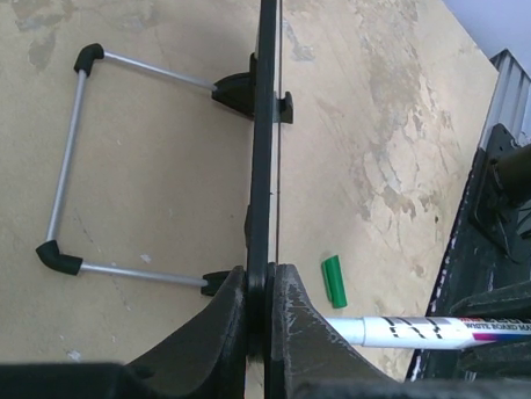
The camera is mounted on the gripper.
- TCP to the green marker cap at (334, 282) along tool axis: 135mm
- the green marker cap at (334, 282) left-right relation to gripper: right
